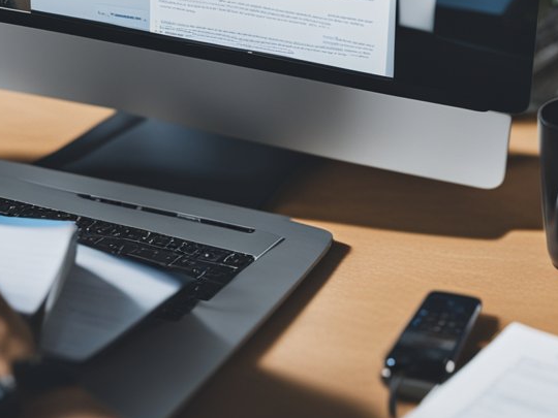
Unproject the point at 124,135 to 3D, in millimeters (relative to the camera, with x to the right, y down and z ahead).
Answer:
(-159, -75, 1225)

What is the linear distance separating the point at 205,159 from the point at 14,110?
0.84 ft

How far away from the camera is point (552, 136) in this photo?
965 mm

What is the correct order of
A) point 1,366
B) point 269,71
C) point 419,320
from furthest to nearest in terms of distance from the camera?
point 269,71 → point 419,320 → point 1,366

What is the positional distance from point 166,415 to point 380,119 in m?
0.41

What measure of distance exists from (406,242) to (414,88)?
141 mm

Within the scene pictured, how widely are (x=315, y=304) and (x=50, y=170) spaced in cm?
31

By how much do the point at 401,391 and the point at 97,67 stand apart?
51 cm

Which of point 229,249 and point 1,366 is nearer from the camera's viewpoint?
point 1,366

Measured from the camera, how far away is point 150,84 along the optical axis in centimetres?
116

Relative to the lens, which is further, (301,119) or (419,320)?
(301,119)

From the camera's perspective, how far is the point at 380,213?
1.11m

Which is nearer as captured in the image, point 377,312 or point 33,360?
point 33,360

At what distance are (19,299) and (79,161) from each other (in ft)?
1.28

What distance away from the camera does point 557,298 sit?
0.97 m

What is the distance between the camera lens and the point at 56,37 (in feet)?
3.89

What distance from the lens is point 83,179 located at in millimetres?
1096

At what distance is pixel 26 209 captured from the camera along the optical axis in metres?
1.02

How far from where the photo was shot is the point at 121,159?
117cm

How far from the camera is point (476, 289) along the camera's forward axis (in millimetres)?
985

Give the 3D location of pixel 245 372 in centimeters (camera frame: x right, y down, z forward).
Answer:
(-2, 11, 86)

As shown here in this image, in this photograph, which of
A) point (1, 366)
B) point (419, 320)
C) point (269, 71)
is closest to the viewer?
point (1, 366)

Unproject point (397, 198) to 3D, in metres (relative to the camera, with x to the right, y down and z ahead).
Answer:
(0.11, -0.01, 1.14)
